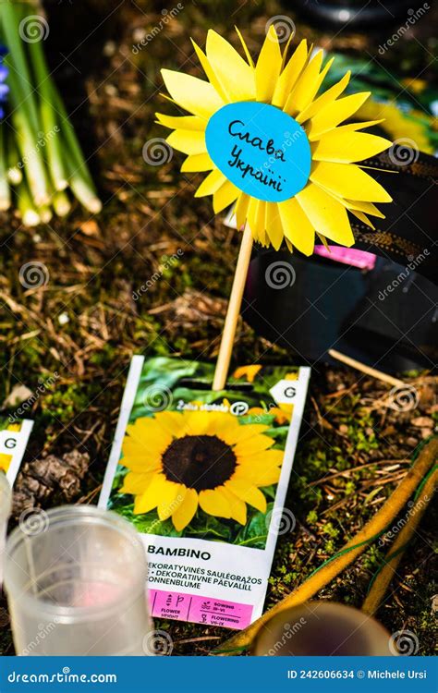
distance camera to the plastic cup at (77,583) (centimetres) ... 62.4
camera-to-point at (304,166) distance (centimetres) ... 64.3
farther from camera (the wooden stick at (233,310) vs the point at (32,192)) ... point at (32,192)
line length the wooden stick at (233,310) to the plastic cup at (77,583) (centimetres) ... 17.8
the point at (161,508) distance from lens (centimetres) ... 70.9
